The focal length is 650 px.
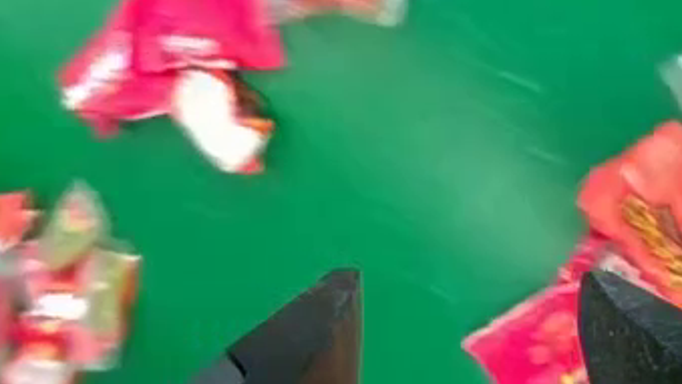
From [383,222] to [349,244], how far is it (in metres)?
0.022

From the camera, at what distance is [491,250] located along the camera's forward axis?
0.947 ft

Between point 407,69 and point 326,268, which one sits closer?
point 407,69

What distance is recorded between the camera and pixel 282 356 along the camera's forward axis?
0.247ft

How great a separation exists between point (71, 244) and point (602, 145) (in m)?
0.299

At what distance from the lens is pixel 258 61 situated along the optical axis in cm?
33.3

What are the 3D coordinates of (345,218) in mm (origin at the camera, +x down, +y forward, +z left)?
(13, 324, -3)

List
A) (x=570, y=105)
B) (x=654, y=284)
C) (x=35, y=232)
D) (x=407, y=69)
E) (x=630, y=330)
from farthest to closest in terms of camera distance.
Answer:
(x=35, y=232) → (x=407, y=69) → (x=570, y=105) → (x=654, y=284) → (x=630, y=330)

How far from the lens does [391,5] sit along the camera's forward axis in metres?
0.296

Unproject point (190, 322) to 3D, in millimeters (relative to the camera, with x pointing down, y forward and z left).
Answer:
(72, 374, 82)

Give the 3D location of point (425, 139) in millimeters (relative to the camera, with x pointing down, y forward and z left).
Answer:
(-24, 301, -40)

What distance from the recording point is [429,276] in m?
0.304

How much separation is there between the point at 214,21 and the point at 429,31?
0.358 ft

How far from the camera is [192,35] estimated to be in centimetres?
33.9

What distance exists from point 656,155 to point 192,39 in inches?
8.95

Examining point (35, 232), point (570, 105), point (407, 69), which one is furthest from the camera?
point (35, 232)

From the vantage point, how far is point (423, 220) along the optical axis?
304 mm

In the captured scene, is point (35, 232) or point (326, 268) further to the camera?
point (35, 232)

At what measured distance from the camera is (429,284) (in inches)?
11.97

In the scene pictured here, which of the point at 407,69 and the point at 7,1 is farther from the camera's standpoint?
the point at 7,1

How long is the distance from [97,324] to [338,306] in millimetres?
329

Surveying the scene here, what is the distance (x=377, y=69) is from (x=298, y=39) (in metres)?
0.046

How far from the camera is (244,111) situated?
0.333 metres
